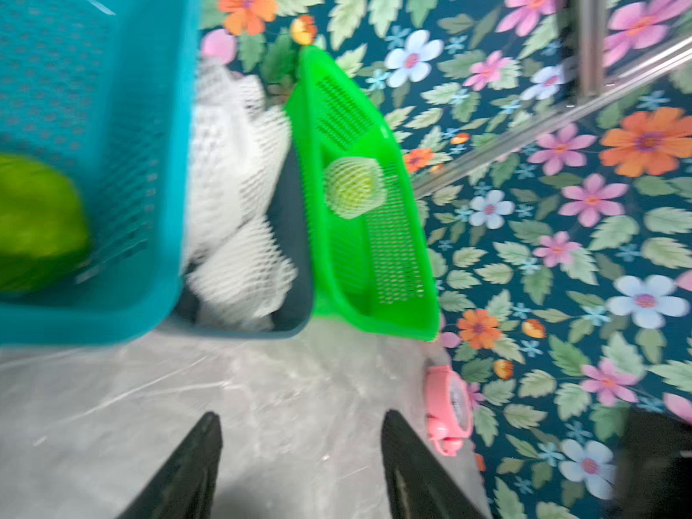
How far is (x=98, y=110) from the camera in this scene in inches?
8.68

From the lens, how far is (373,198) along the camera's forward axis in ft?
1.470

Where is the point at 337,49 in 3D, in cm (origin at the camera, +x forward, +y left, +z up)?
(43.2, 1.6, 29.1)

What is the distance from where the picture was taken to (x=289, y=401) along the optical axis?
300 mm

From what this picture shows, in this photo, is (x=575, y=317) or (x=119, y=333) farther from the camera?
(x=575, y=317)

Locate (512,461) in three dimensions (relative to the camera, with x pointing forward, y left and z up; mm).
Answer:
(667, -345, -402)

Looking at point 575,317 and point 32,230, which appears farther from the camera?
point 575,317

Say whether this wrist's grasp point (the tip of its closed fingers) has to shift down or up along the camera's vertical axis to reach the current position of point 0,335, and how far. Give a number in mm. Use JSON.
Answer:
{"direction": "up", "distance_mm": 27}

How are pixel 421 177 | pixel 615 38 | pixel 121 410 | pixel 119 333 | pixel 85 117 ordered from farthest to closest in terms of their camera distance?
1. pixel 421 177
2. pixel 615 38
3. pixel 85 117
4. pixel 121 410
5. pixel 119 333

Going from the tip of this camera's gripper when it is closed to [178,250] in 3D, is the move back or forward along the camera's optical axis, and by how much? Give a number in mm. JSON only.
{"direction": "forward", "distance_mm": 49}

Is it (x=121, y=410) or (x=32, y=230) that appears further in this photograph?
(x=121, y=410)

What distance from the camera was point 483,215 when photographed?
763 mm

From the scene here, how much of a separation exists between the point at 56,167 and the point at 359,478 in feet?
1.370

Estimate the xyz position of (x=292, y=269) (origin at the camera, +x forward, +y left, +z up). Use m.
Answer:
(0.290, 0.057, -0.010)

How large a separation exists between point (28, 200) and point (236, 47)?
0.359m

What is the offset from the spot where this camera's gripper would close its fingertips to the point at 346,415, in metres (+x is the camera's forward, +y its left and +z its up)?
(0.272, -0.011, -0.133)

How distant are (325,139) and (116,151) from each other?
364mm

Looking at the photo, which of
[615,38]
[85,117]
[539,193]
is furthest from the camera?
[539,193]

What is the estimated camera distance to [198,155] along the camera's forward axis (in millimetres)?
206

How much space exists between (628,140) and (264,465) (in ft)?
2.606

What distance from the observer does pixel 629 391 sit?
0.581m

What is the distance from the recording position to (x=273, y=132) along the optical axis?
28.2 centimetres

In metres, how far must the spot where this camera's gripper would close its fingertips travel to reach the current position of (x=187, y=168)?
0.146

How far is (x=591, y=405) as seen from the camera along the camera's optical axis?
607 mm

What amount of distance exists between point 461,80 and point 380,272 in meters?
0.354

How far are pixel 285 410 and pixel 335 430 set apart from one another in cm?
8.3

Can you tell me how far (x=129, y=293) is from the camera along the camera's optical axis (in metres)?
0.130
